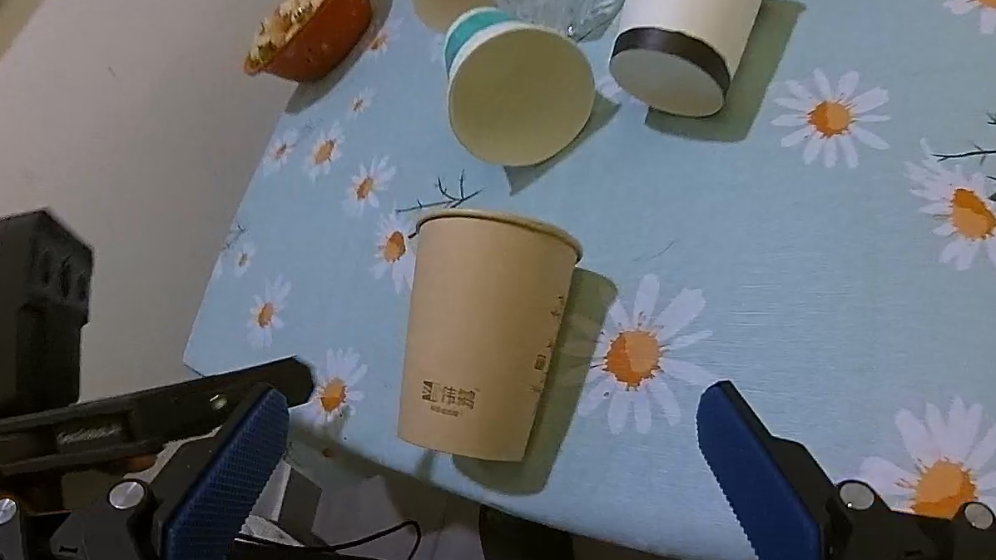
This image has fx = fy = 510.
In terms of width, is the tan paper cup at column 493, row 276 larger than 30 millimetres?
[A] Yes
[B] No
A
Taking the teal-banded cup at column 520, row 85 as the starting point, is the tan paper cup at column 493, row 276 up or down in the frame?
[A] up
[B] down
B
